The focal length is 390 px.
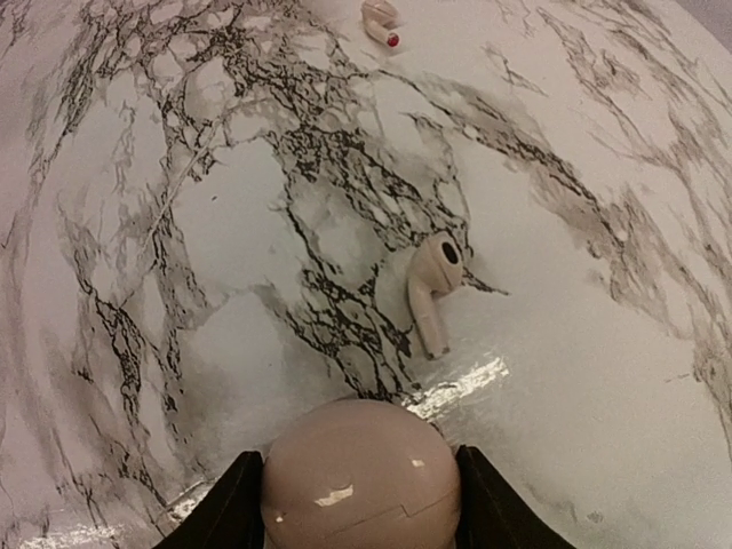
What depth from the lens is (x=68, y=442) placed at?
10.1cm

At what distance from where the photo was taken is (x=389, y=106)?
13.8 centimetres

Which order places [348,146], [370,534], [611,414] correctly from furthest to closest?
1. [348,146]
2. [611,414]
3. [370,534]

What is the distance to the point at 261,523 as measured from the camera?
3.48 inches

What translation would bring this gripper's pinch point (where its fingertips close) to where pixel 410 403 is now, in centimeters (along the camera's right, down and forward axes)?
(1.4, -1.6, 1.0)

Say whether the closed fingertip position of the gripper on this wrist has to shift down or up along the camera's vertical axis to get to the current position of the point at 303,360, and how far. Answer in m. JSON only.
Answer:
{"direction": "up", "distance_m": 0.027}

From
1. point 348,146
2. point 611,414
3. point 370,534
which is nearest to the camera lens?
point 370,534

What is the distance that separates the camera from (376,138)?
13.3 cm

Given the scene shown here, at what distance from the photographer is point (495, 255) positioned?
117mm

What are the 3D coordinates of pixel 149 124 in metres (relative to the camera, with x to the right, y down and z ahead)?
(-0.087, -0.062, 0.143)

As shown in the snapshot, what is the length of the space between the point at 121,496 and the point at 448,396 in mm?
106

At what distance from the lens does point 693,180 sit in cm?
12.4

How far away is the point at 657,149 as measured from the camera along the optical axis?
0.13 m

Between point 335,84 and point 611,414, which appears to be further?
point 335,84

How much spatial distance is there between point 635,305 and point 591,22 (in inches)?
6.33

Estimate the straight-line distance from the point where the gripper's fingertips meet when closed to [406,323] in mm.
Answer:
43

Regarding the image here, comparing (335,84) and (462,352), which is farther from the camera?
(335,84)

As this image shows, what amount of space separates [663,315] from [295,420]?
0.407ft

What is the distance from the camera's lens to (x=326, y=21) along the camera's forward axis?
0.523 feet

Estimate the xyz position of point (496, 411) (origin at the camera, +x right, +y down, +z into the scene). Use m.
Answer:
(0.040, 0.039, 0.101)

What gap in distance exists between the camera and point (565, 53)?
14.9 cm

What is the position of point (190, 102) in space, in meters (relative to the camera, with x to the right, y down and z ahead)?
(-0.069, -0.071, 0.146)

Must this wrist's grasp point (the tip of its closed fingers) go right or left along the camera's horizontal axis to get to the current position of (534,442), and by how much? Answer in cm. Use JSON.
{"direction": "right", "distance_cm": 5.0}

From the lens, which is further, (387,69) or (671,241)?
(387,69)

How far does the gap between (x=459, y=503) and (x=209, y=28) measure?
22.0 cm

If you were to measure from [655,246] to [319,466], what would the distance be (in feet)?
0.44

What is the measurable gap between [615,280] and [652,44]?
0.17 m
